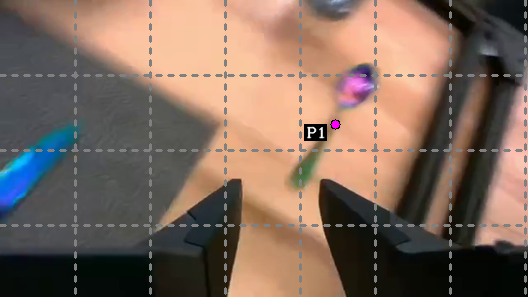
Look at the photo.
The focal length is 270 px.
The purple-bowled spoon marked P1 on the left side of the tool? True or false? False.
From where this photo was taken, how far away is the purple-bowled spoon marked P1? Approx. 0.263 m.
